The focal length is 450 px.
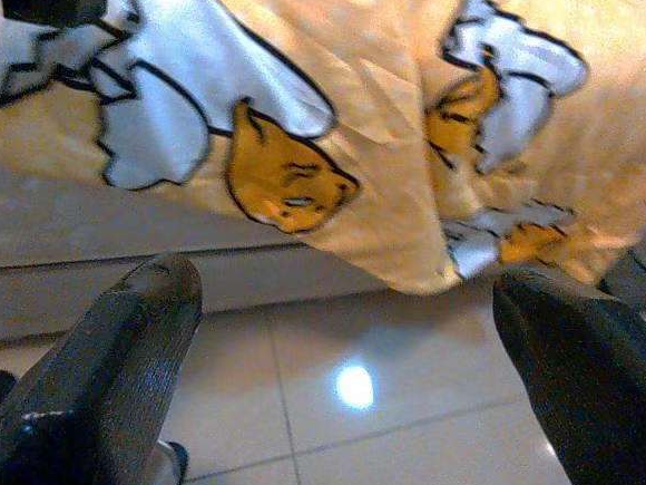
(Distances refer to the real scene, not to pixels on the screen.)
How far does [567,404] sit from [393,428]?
0.795 meters

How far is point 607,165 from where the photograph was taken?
1.892ft

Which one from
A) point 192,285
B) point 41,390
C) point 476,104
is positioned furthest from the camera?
point 476,104

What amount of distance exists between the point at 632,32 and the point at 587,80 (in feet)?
0.228

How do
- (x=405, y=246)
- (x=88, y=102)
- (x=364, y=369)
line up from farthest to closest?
(x=364, y=369) → (x=405, y=246) → (x=88, y=102)

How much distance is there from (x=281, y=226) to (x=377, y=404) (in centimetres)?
48.4

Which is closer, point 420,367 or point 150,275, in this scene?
point 150,275

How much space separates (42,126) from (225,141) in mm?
135

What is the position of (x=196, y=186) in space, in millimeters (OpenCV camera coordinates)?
(-114, -50, 402)

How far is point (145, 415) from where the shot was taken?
7.2 centimetres

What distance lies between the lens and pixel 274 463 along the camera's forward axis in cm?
73.1

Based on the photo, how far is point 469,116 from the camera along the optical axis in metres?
0.395

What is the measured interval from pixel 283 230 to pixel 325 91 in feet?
0.529

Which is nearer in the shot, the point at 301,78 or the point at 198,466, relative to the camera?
the point at 301,78

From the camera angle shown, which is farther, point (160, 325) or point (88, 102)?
point (88, 102)

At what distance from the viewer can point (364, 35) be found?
350mm

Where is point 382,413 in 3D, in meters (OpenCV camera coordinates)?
(0.107, 0.309, 0.816)

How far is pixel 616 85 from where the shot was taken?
0.480 meters

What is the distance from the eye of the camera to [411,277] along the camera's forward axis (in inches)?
21.53

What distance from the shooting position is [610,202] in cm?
64.4

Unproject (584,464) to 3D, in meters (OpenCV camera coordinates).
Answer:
(0.043, 0.037, 0.075)

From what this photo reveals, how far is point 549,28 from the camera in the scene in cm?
43.3

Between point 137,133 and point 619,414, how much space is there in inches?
14.05
